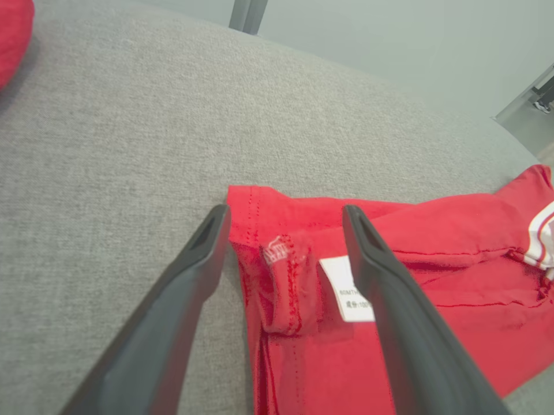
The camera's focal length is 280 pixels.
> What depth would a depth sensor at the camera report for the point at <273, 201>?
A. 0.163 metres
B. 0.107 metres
A. 0.163 metres
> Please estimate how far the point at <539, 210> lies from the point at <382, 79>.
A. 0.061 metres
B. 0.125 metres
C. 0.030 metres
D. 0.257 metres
D. 0.257 metres
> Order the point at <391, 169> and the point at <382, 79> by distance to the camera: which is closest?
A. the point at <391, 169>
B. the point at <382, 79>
A. the point at <391, 169>
